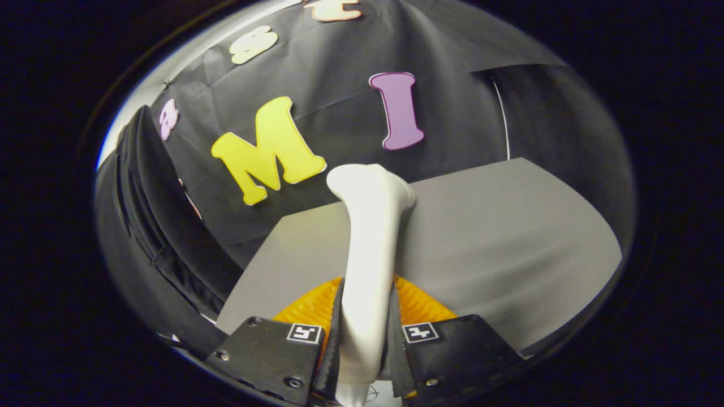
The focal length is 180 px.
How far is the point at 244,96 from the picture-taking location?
1.258 feet

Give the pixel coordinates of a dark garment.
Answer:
[147,226]

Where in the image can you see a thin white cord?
[505,124]

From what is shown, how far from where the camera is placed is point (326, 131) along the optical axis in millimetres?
480

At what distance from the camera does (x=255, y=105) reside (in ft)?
1.351

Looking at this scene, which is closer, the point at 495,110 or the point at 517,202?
the point at 517,202

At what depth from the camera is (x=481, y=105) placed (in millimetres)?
352

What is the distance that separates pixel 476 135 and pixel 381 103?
0.295 m

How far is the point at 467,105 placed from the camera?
372 millimetres

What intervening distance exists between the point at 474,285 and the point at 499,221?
0.079m

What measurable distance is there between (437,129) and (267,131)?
0.521 metres

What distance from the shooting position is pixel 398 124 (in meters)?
0.463

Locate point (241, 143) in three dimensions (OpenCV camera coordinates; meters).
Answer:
(-0.435, -0.248, 0.483)

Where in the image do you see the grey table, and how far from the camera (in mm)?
(498, 237), 128 mm

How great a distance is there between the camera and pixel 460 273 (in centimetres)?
11.8

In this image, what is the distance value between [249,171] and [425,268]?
651mm

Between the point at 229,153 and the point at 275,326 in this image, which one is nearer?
the point at 275,326

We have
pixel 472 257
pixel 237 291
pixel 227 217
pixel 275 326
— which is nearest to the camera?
pixel 275 326

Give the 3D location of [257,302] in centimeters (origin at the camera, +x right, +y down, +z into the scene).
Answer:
(-13.2, 13.2, 15.7)

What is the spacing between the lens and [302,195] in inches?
23.75

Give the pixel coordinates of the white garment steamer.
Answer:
(370, 249)
